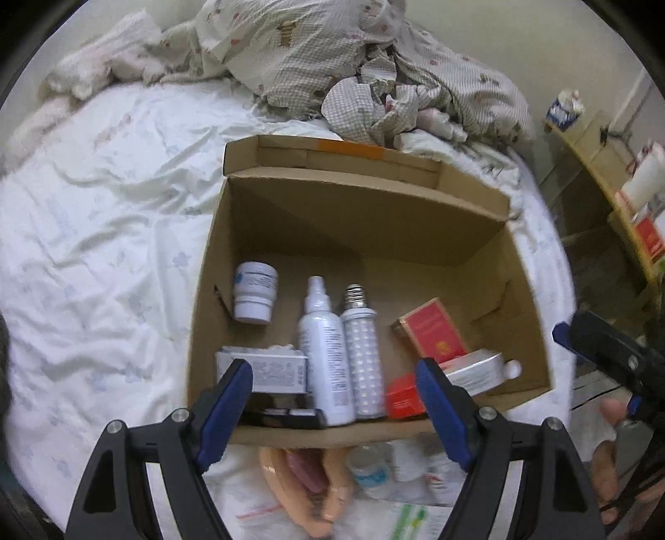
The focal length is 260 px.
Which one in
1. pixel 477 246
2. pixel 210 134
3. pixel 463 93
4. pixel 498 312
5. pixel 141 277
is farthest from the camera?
pixel 463 93

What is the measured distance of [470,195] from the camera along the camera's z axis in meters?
0.29

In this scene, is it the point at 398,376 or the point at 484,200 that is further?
the point at 484,200

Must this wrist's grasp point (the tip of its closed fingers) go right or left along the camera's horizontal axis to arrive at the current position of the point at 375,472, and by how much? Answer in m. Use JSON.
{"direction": "right", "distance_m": 0.032}

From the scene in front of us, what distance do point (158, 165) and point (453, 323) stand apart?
46.9 cm

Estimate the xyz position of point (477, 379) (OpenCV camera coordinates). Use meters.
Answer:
(0.108, 0.066, 0.164)

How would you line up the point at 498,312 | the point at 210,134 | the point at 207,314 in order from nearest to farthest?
the point at 207,314 → the point at 498,312 → the point at 210,134

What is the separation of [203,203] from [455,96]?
53.1 cm

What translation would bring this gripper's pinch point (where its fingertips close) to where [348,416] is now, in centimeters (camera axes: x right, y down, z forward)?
(1.1, 6.1, 5.1)

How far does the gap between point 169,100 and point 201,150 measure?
1.242 ft

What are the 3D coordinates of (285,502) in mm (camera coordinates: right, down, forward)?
(-39, 167, 150)

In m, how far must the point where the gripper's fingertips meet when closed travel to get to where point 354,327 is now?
0.09

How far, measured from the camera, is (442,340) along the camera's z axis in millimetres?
239

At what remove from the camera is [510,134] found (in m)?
0.43

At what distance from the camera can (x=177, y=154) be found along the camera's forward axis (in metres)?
0.30

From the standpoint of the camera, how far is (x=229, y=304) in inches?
7.96

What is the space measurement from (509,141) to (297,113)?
0.52m

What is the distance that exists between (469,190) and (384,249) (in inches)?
6.25

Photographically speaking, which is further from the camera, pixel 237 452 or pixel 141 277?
pixel 141 277

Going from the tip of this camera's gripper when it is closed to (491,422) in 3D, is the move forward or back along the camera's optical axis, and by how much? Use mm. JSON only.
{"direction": "back", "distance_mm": 67}

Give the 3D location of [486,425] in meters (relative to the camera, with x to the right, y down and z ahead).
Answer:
(0.048, 0.042, 0.063)

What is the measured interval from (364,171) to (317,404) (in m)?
0.32

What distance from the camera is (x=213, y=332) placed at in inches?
6.19

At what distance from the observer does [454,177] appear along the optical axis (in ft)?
1.08

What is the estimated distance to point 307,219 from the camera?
22.7 cm

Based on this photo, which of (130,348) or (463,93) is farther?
(463,93)

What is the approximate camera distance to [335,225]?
0.24 meters
